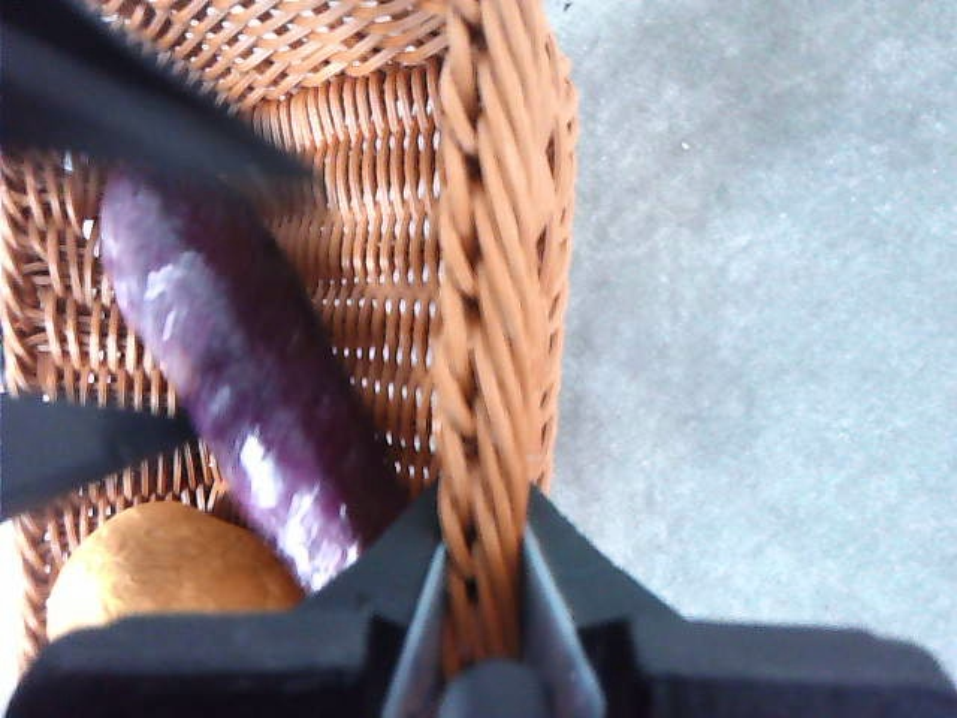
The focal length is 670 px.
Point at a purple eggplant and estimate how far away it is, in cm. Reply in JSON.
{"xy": [211, 295], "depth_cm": 17.6}
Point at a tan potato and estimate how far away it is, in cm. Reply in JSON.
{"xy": [165, 557], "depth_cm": 17.3}
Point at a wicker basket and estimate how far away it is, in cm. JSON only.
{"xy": [453, 89], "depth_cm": 10.0}
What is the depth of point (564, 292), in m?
0.152
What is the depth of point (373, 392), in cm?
18.6
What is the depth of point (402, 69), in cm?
18.3
